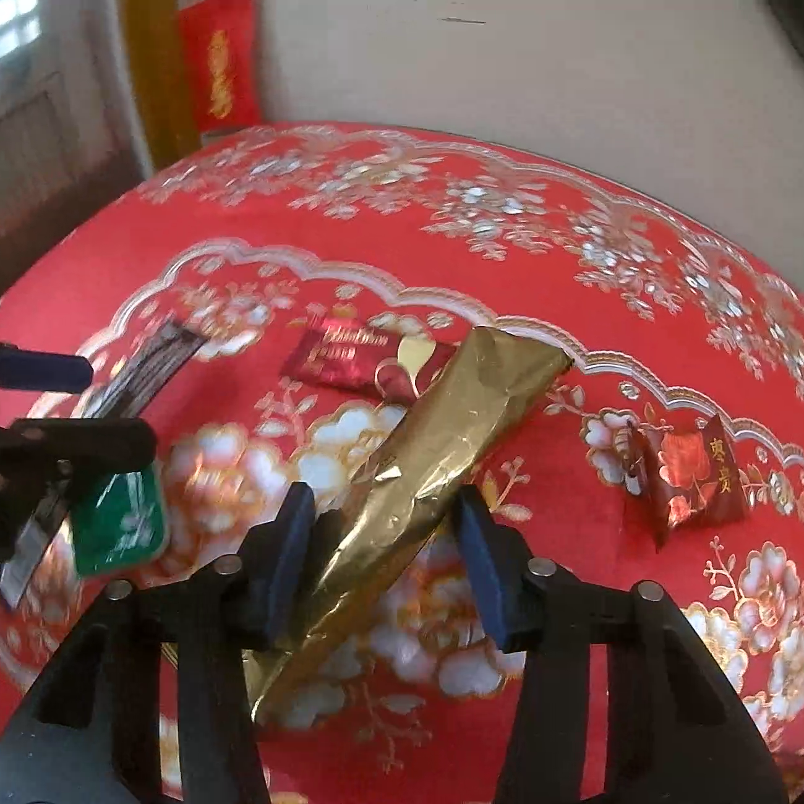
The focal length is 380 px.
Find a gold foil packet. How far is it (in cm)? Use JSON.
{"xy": [399, 495], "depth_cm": 10.9}
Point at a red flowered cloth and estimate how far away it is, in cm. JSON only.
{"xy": [440, 235], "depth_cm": 22.4}
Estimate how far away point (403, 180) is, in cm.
27.6
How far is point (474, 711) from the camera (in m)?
0.087
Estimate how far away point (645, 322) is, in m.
0.184
